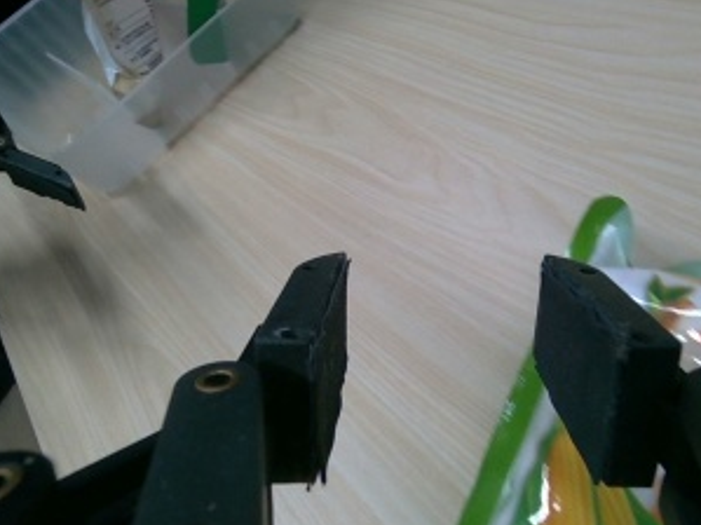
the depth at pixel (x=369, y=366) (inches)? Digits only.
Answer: 8.8
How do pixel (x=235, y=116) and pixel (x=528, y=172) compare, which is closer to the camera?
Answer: pixel (x=528, y=172)
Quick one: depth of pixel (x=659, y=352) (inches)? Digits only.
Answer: 2.5
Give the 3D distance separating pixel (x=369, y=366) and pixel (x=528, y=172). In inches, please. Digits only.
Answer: 4.7
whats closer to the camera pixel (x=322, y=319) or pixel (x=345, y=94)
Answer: pixel (x=322, y=319)
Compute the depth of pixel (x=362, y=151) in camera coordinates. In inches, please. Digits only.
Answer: 11.9
